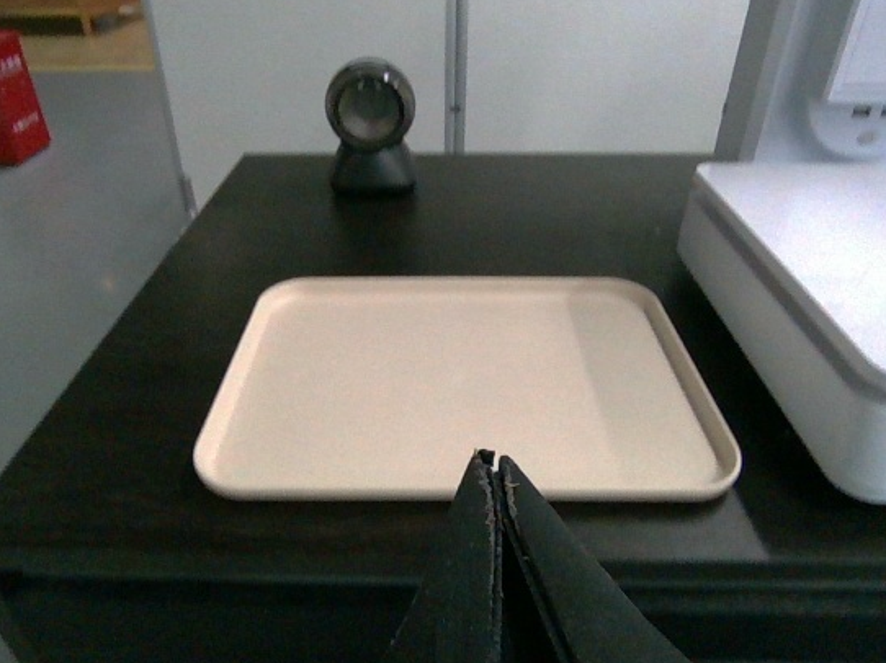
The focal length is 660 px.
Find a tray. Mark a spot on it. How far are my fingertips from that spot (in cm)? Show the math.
Where the fingertips would meet: at (489, 470), depth ≈ 10.0 cm
Tray: at (366, 384), depth ≈ 44.3 cm
Forward = object depth - fingertip depth = 44.3 - 10.0 = 34.3 cm
Right of the fingertips ≈ -5.3 cm
Down from the fingertips ≈ 2.0 cm
Straight-line distance = sqrt(forward^2 + right^2 + down^2) = sqrt(34.3^2 + (-5.3)^2 + 2.0^2) = 34.8 cm
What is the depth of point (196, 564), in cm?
33.3
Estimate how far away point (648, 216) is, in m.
0.66
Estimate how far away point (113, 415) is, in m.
0.42
